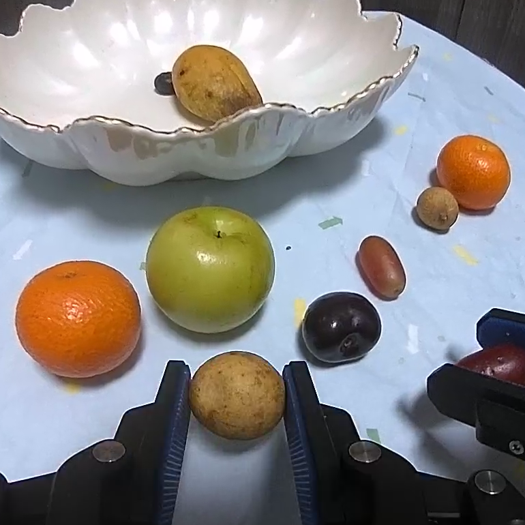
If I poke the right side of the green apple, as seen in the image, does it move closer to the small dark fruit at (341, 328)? no
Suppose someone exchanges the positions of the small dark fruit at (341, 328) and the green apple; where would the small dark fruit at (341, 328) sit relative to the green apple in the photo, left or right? left
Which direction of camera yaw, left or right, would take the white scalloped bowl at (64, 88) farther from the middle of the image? right
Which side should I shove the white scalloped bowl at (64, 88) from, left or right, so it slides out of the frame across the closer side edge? right
